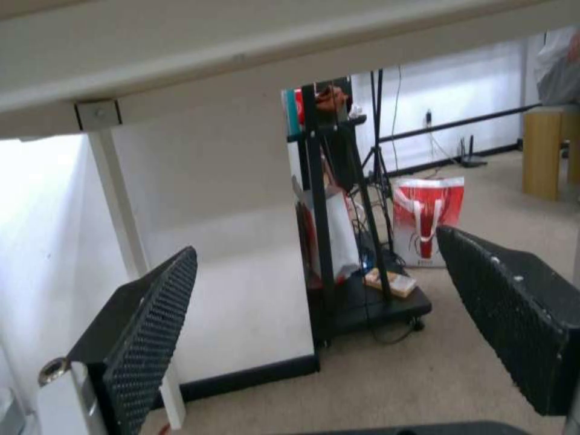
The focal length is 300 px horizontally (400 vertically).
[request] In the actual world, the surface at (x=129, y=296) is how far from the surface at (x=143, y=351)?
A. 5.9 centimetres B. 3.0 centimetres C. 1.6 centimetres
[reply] C.
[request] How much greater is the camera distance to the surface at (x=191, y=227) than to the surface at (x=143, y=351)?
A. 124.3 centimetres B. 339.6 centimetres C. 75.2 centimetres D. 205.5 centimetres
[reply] C.
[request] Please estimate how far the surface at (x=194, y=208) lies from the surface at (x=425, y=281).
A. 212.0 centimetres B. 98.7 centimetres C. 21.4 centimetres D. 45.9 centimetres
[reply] B.
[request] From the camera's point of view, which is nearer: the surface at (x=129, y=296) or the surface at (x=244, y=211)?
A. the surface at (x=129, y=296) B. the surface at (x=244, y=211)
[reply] A.
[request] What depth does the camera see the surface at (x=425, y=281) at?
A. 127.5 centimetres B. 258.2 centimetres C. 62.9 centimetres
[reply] A.
